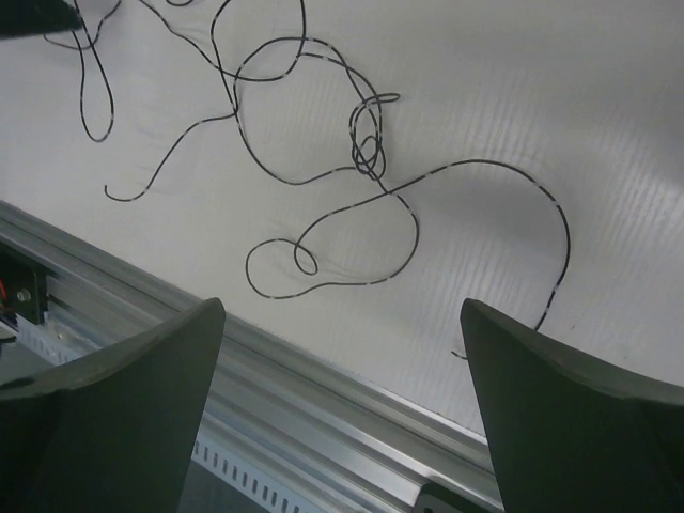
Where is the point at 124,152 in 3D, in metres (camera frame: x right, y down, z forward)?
(-0.176, -0.085, 0.329)

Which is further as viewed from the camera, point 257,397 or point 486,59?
point 257,397

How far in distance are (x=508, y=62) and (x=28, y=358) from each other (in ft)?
1.900

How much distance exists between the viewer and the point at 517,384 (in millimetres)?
101

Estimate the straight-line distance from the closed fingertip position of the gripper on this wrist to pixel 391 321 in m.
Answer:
0.119

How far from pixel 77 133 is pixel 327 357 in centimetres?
28.2

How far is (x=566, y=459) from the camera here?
78mm

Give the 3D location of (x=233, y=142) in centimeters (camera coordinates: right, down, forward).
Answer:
(-7.5, -7.9, 28.2)

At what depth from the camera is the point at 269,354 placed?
1.031ft

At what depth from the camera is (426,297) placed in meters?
0.248

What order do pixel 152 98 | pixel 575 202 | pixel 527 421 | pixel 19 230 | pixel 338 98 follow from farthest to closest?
pixel 19 230
pixel 152 98
pixel 338 98
pixel 575 202
pixel 527 421

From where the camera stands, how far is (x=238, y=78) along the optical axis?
268mm

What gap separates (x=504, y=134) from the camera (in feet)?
0.685

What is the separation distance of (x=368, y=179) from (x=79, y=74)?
0.261 m

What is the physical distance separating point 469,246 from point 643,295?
0.085 metres

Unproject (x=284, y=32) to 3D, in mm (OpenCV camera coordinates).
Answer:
(-36, -135, 247)

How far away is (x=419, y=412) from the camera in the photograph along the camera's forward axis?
0.270 m

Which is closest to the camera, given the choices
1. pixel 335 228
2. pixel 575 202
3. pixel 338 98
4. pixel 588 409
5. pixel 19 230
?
pixel 588 409

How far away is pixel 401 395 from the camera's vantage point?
0.894 feet

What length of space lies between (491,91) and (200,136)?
195mm

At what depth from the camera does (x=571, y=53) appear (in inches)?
7.44

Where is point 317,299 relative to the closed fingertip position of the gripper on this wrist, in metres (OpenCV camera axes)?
(-0.017, 0.010, 0.133)

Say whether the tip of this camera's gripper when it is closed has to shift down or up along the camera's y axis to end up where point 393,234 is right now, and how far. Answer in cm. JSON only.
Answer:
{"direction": "up", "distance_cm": 3.2}

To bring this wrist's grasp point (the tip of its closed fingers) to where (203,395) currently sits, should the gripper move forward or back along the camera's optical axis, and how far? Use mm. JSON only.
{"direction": "back", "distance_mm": 21}

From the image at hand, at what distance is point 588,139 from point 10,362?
2.127 feet

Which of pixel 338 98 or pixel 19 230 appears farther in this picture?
pixel 19 230

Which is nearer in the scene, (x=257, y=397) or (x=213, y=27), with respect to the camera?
(x=213, y=27)
